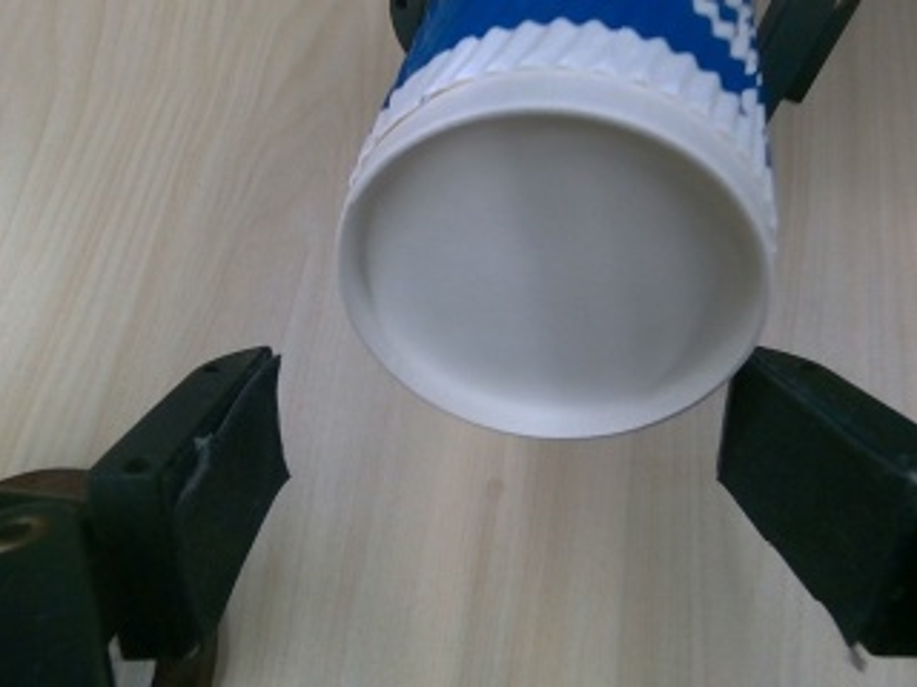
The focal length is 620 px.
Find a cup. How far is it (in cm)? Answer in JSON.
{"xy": [557, 247], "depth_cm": 8.2}
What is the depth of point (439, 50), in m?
0.080
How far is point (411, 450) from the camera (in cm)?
20.8
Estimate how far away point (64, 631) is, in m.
0.051
